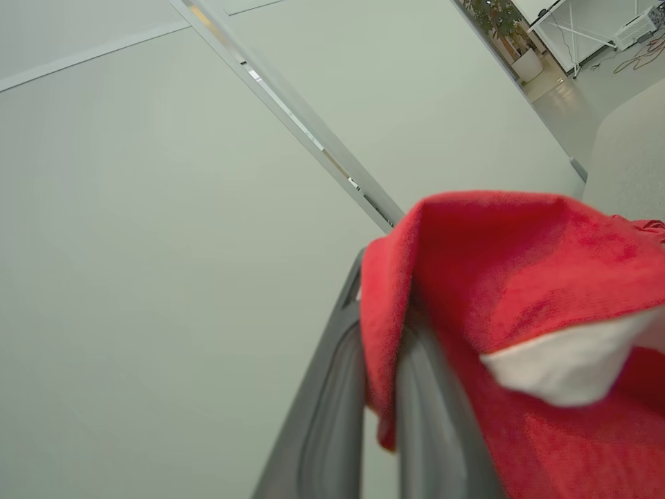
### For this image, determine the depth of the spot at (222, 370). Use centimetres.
52.2 centimetres.

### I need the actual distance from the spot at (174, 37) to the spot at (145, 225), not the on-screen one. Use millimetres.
436 millimetres.

